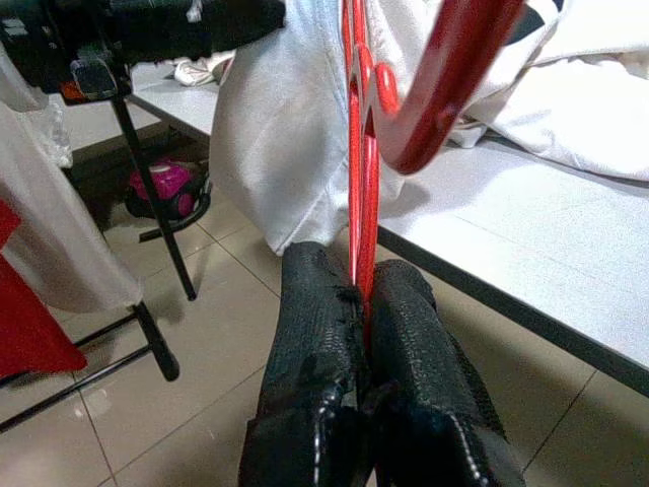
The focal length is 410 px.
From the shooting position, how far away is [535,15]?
0.302m

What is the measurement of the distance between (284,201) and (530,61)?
230mm

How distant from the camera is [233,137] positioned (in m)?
0.259

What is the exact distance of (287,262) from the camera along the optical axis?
0.081 metres

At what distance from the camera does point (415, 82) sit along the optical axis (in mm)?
58

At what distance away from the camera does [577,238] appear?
0.810ft

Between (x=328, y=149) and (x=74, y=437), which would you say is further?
(x=74, y=437)

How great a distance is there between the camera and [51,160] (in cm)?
68.9

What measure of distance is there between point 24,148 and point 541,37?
2.452ft

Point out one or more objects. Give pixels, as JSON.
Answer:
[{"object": "red bar", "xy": [357, 152]}]

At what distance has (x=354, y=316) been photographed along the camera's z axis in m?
0.066

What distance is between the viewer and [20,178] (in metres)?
0.695

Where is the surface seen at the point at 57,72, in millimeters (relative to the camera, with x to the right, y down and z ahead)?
(-129, -81, 197)

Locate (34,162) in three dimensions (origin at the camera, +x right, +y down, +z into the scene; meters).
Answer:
(-0.484, -0.130, 0.683)

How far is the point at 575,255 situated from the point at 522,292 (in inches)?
1.75

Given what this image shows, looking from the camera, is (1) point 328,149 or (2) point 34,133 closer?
(1) point 328,149

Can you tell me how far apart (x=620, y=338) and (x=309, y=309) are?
0.196 m

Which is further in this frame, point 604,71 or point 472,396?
point 604,71
